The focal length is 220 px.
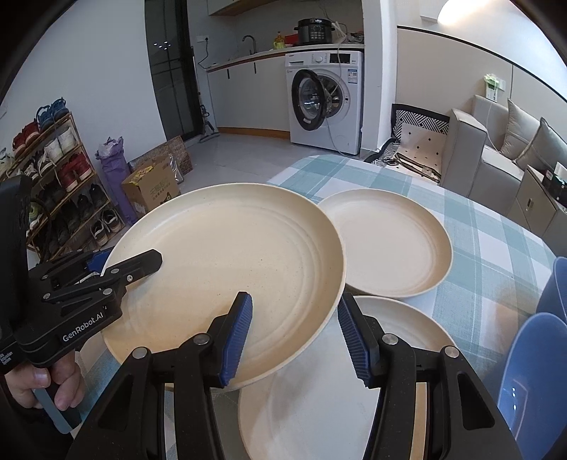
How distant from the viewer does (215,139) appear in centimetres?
216.4

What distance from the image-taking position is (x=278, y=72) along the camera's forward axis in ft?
4.66

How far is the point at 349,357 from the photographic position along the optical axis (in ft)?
0.55

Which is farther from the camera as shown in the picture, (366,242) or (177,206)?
(366,242)

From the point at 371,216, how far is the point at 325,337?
7.61 inches

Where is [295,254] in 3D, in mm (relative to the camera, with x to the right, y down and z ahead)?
(1, 8, 167)

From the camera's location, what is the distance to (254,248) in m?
0.18

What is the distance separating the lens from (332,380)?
0.16 m

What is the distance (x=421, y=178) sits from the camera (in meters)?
1.27

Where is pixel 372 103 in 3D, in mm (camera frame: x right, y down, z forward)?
(547, -979, 1193)

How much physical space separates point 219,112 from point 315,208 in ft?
8.59

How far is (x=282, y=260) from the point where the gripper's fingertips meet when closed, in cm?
4.5

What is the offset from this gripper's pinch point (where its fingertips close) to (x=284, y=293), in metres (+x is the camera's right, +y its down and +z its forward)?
(-0.008, -0.003, 0.018)

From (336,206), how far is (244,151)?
5.675ft

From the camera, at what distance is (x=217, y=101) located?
200.2cm

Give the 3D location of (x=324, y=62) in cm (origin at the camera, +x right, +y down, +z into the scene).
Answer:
(21.4, -127.0, 110.4)

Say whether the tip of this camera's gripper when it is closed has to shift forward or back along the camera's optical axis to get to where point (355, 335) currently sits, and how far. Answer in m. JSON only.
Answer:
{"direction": "back", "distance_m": 0.046}

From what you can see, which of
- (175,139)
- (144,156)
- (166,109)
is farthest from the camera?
(166,109)

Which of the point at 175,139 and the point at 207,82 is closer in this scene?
the point at 175,139

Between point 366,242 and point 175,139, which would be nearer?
point 366,242

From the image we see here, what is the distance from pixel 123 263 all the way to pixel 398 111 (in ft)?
6.83

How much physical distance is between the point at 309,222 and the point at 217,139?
2498 mm

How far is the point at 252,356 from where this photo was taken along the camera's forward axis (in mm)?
116

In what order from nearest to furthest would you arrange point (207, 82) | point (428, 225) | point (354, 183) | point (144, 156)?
point (428, 225)
point (354, 183)
point (144, 156)
point (207, 82)

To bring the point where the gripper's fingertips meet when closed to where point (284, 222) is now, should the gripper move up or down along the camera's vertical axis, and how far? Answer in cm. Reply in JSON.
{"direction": "up", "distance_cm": 5.6}

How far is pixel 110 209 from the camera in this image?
1023mm

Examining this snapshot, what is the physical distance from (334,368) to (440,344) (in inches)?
3.98
